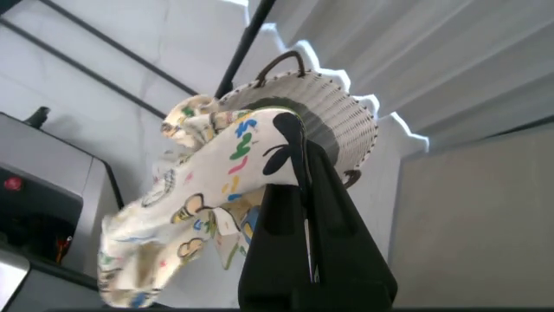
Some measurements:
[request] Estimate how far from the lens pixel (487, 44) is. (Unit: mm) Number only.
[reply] 1001
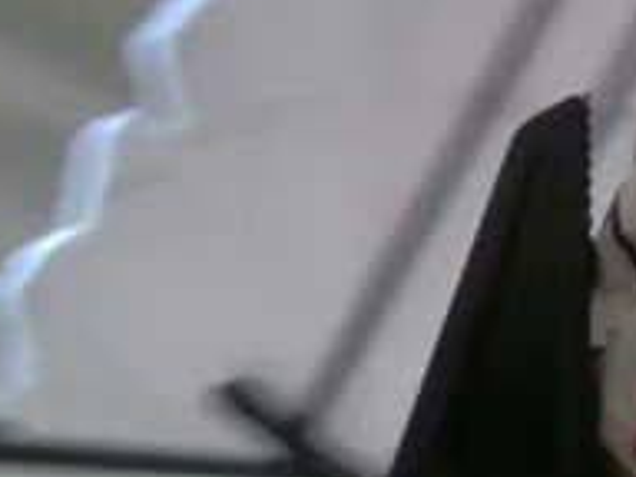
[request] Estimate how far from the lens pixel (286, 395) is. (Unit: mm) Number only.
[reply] 1324
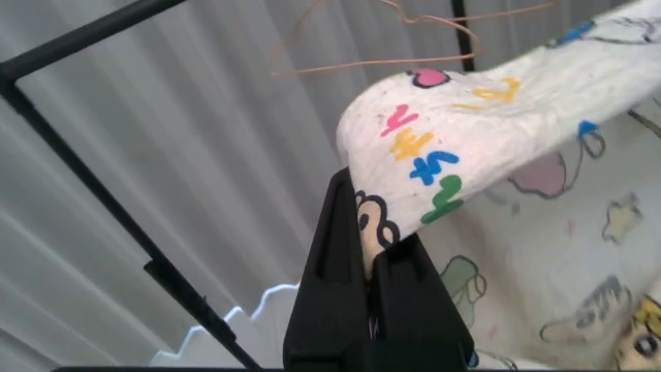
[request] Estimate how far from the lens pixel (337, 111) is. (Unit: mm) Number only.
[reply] 1221
